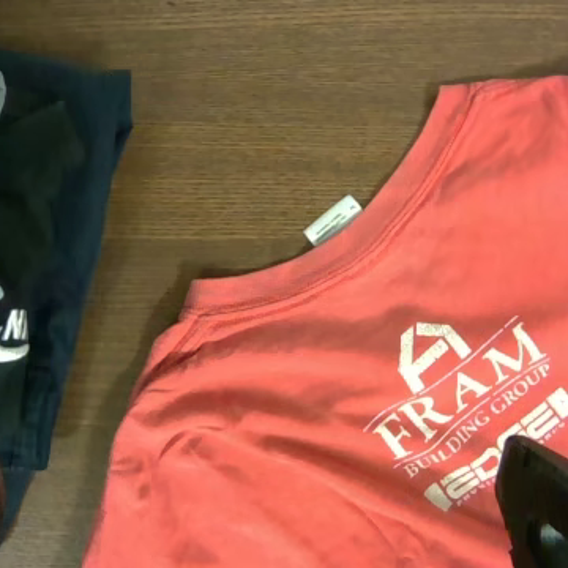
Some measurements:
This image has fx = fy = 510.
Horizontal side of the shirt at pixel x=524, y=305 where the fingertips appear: left
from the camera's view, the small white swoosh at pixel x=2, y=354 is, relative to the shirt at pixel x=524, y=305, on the left.
